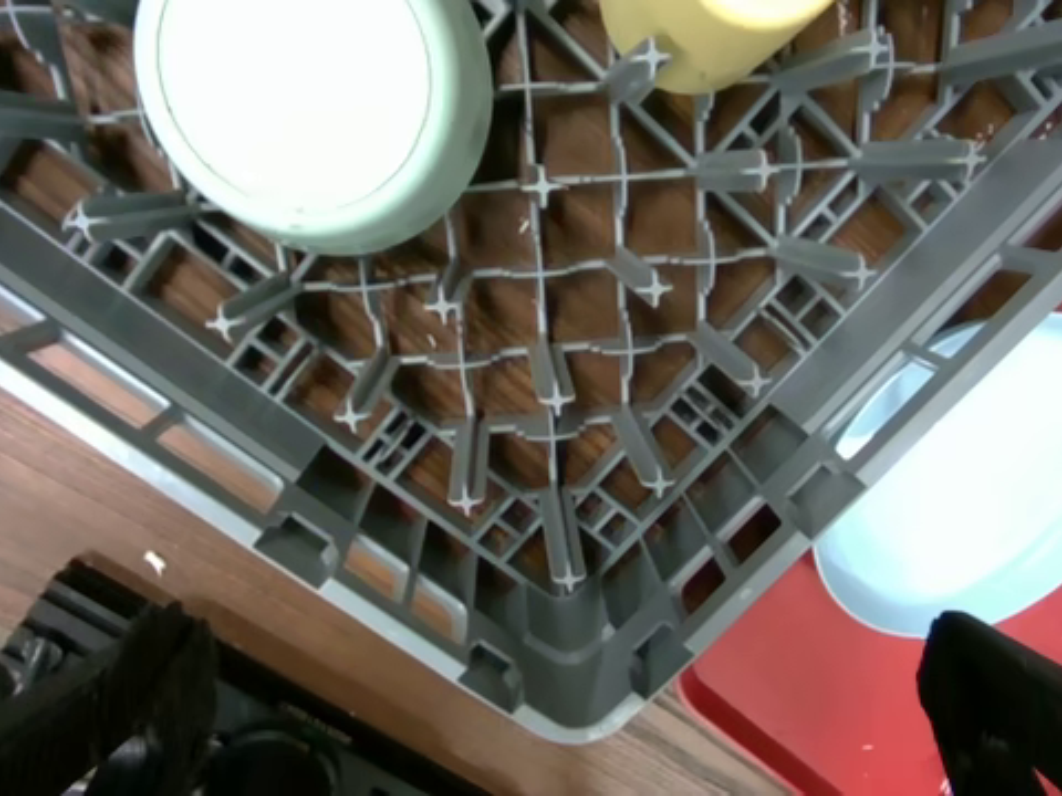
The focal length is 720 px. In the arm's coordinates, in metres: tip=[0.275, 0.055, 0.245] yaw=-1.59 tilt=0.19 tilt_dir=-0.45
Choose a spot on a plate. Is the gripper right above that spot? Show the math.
Plate: at (987, 487)
Going straight down, the gripper lands at: (524, 318)
Offset right in the image ≈ 0.249 m
Offset up in the image ≈ -0.094 m
Image right, in the arm's axes = (cos(yaw), sin(yaw)) = (cos(-1.59), sin(-1.59)) = (-0.019, -1.000)
Image up, in the arm's axes = (-sin(yaw), cos(yaw)) = (1.000, -0.019)
Move = offset right · image right + offset up · image up = 0.249 · (-0.019, -1.000) + (-0.094) · (1.000, -0.019) = (-0.099, -0.247) m
Target = tip + move = (0.275, 0.055) + (-0.099, -0.247) = (0.176, -0.192) m
Length of the move = √((-0.099)² + (-0.247)²) = 0.266 m
Lined up (within 0.02 m)? 0.266 ≥ 0.02, so no
